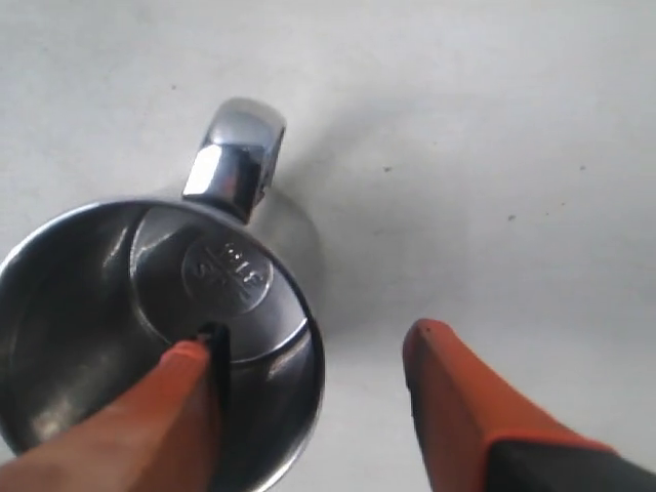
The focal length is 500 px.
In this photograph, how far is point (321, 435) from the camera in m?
0.20

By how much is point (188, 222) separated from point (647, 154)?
0.528 feet

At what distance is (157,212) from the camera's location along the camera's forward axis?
0.592ft

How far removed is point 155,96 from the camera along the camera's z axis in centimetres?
17.4

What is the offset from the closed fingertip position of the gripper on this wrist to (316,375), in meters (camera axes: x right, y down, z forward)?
(-0.002, 0.004, 0.000)

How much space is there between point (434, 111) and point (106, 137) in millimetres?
114

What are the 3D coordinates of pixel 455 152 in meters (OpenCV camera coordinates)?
(0.045, -0.025, 0.176)

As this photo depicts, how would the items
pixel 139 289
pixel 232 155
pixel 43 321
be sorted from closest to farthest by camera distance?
pixel 232 155 < pixel 43 321 < pixel 139 289

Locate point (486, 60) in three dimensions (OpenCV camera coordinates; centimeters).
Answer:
(5.3, -5.4, 16.8)

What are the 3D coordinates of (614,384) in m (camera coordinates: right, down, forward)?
(0.110, 0.061, 0.195)

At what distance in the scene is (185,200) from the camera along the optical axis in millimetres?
115

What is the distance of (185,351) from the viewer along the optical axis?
0.10 m

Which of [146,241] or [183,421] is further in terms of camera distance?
[146,241]

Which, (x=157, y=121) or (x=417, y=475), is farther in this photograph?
(x=417, y=475)

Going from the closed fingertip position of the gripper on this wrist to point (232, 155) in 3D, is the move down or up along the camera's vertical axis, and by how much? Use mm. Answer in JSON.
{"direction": "up", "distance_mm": 47}

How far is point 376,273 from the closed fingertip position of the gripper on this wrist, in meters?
0.07

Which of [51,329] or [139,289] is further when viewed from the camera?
[139,289]

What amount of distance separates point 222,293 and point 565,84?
140mm

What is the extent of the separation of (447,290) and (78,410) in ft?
0.41

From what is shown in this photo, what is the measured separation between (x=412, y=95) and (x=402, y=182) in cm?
3.0

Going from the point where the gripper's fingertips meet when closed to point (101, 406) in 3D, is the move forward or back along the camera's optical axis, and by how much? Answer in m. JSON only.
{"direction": "forward", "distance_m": 0.029}

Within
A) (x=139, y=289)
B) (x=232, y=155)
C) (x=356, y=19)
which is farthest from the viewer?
(x=139, y=289)

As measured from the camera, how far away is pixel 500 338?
0.630 feet

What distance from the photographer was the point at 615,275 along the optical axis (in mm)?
184

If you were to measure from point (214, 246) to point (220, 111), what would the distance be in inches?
1.91

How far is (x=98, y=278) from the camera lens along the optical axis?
0.537ft

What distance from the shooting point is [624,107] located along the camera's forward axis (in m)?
0.17
